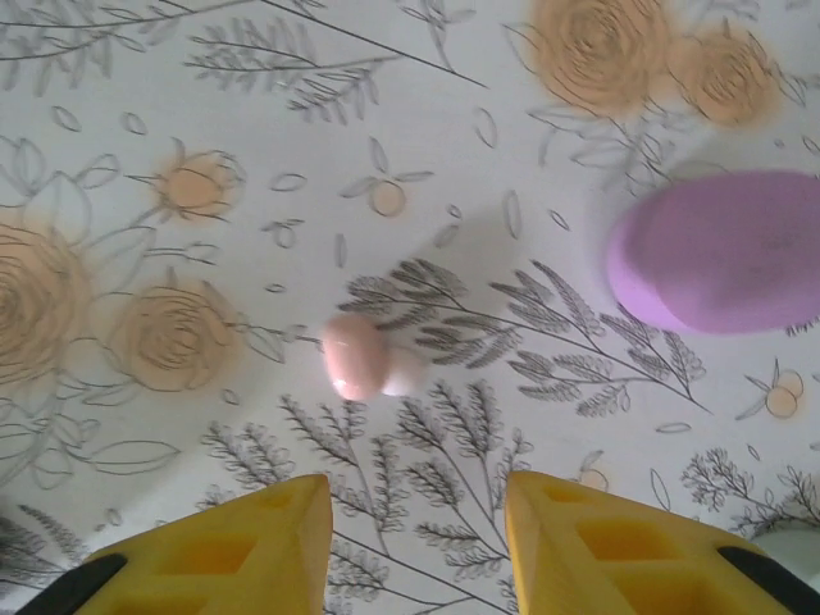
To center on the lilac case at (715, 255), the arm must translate right.
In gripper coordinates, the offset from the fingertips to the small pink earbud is 1 cm to the left, 0 cm up and 4 cm forward.
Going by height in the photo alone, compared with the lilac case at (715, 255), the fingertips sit lower.
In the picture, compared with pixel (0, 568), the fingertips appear higher.
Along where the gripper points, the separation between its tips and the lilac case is 4 cm.
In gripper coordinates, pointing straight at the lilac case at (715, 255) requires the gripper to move up.
